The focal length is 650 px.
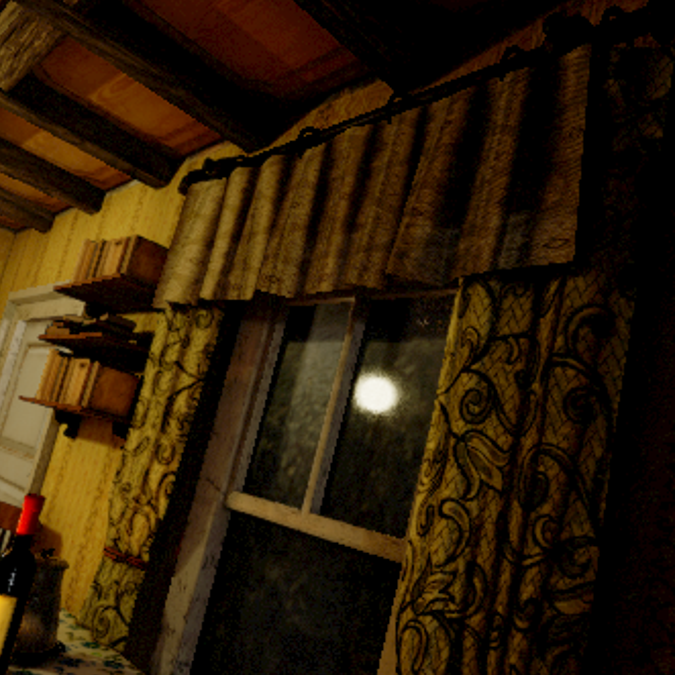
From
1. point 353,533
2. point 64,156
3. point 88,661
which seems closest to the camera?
point 353,533

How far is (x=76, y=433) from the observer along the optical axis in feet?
10.5

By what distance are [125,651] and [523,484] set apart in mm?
1790

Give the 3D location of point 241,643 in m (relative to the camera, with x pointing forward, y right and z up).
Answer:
(1.92, -0.30, -0.95)

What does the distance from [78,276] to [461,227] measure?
2225mm

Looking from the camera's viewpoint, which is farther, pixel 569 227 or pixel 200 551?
pixel 200 551

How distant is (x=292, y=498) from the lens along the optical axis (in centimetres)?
198

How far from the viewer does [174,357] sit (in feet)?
7.87

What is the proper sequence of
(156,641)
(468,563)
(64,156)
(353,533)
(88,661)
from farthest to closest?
(64,156)
(156,641)
(88,661)
(353,533)
(468,563)

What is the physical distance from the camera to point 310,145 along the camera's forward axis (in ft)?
6.96

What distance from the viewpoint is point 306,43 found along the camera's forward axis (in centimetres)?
226

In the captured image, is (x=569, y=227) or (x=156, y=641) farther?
(x=156, y=641)

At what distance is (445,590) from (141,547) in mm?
1298

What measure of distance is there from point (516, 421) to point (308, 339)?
1.05 meters

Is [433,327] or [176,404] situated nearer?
[433,327]

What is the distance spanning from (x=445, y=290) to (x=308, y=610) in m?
0.97

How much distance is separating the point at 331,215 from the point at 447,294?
385 mm

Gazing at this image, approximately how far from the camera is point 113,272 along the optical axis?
2.84m

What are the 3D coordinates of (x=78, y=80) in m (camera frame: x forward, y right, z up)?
(2.87, -1.05, 1.02)

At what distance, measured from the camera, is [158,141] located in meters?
3.21

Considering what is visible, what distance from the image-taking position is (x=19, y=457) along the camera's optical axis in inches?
152

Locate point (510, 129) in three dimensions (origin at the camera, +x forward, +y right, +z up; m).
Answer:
(1.45, 0.37, 0.43)

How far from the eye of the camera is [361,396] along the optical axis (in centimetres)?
191
